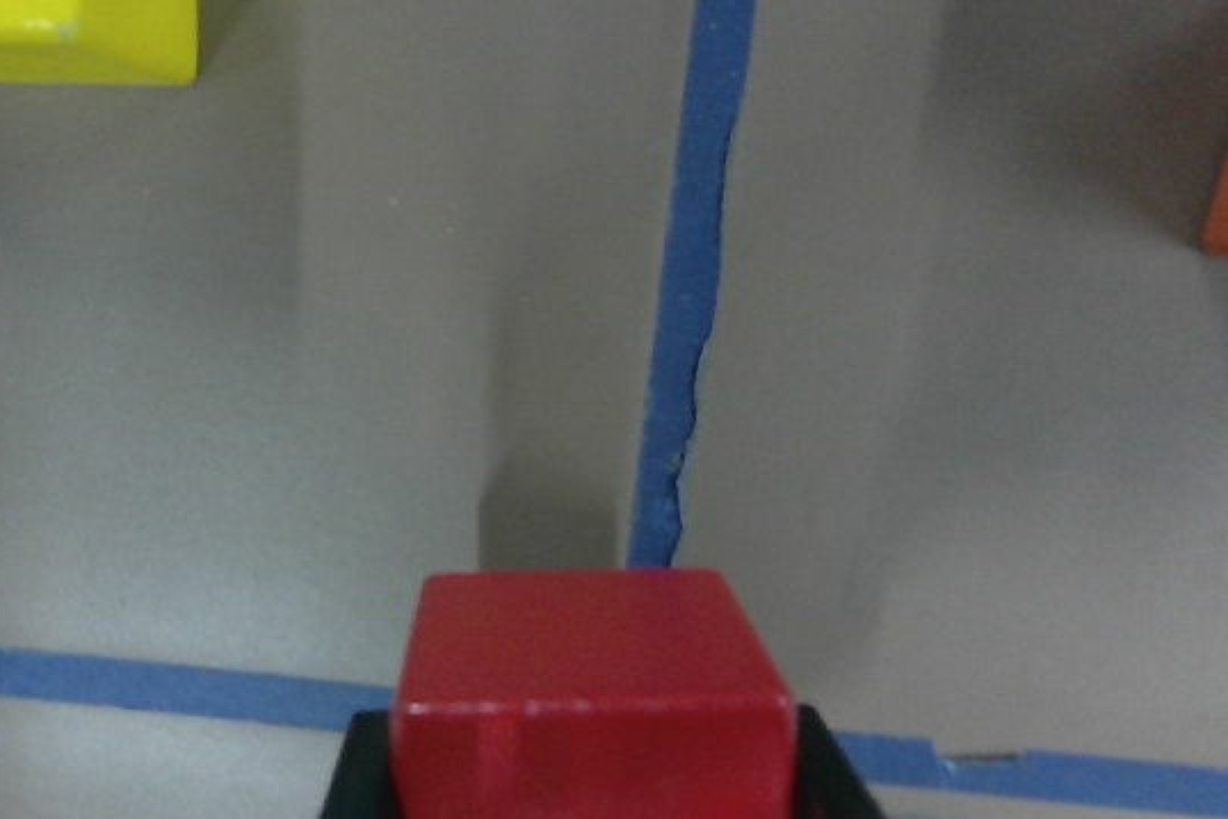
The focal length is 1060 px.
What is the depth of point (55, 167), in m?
0.18
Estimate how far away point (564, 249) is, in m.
0.18
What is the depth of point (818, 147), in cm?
17.6
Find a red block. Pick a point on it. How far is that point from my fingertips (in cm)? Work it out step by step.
Where the fingertips would meet: at (580, 765), depth ≈ 16.0 cm
Red block: at (596, 724), depth ≈ 13.0 cm
Ahead = object depth - fingertip depth = 13.0 - 16.0 = -3.0 cm
Right of the fingertips ≈ 0.0 cm
Down from the fingertips ≈ -1.6 cm
Straight-line distance = √(ahead² + right² + down²) = √((-3.0)² + 0.0² + (-1.6)²) = 3.4 cm
